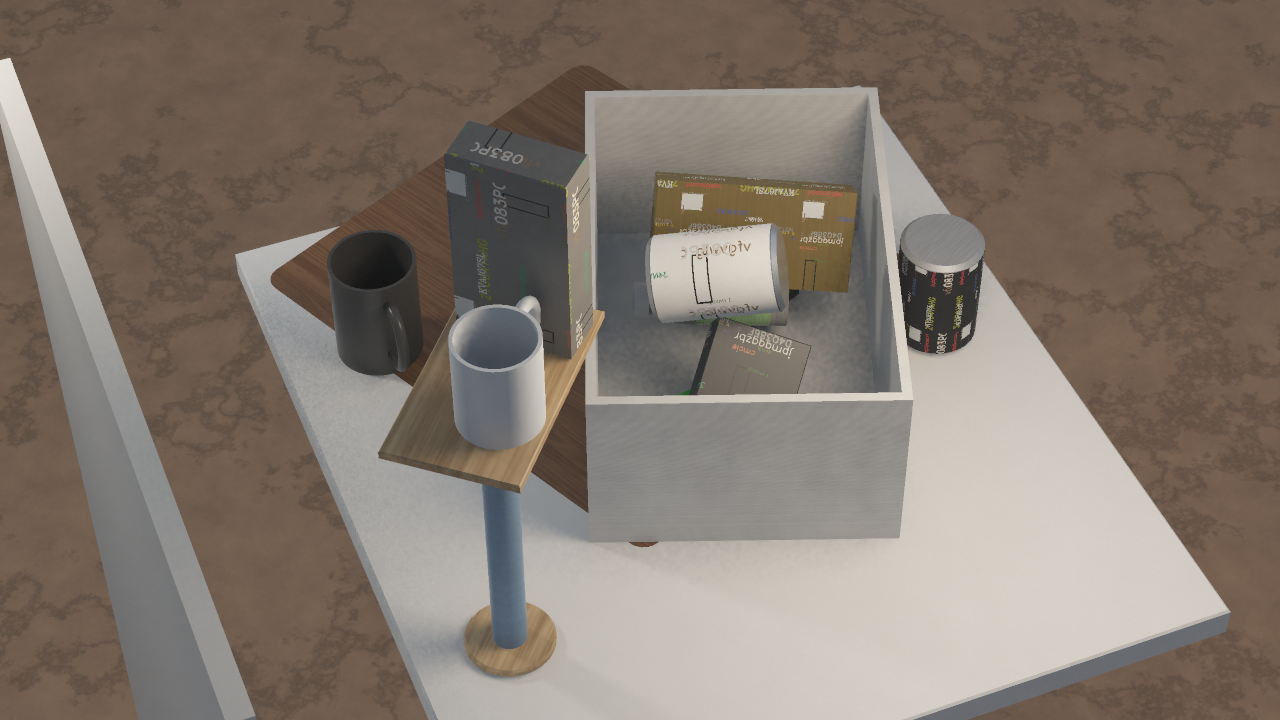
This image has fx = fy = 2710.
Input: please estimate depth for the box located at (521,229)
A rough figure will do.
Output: 1.9 metres
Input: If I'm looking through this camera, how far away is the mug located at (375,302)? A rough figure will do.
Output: 2.3 metres
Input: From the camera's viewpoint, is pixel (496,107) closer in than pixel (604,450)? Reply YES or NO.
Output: NO
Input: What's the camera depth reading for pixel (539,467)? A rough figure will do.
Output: 2.3 metres
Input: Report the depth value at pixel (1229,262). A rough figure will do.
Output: 3.8 metres
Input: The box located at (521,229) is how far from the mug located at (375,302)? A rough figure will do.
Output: 0.5 metres
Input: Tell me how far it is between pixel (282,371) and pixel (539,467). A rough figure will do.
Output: 0.3 metres
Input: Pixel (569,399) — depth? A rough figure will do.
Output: 2.4 metres
